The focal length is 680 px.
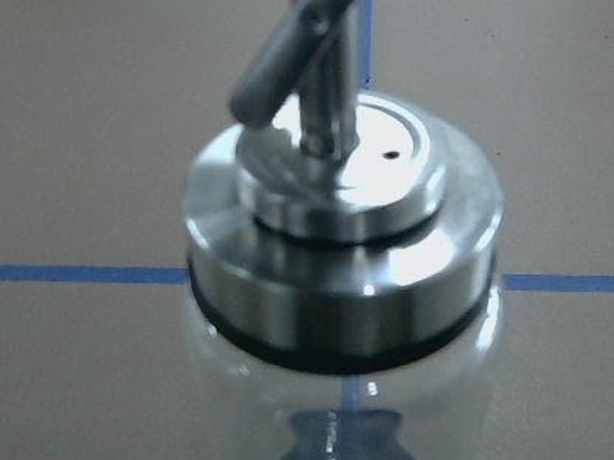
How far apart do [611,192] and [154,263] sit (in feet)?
0.789

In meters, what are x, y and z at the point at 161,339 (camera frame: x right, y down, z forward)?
(-0.062, 0.048, 0.297)

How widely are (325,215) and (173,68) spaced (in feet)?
1.228

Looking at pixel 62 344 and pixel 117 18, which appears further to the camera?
pixel 117 18

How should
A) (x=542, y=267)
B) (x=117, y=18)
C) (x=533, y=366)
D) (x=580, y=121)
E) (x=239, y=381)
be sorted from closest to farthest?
(x=239, y=381) < (x=533, y=366) < (x=542, y=267) < (x=580, y=121) < (x=117, y=18)

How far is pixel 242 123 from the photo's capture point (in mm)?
112

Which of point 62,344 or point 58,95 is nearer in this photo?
point 62,344

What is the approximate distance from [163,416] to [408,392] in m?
0.128

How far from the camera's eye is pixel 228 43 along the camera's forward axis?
1.603 ft

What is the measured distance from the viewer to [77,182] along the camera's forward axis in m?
0.380

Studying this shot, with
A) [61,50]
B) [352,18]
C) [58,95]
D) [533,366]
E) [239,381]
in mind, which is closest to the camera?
[352,18]

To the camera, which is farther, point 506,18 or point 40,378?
point 506,18

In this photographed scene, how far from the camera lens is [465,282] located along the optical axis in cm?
13.4

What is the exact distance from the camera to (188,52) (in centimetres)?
47.9

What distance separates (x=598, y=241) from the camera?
33.1cm

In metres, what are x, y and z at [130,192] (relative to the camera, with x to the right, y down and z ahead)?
(-0.093, -0.020, 0.372)

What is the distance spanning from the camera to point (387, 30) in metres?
0.496

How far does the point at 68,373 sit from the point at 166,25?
0.303 meters

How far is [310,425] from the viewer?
0.529 ft

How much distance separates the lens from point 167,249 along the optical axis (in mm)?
338

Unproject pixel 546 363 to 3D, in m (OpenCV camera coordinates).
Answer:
(0.101, 0.056, 0.279)

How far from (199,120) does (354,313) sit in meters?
0.321

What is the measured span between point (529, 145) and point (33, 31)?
353mm
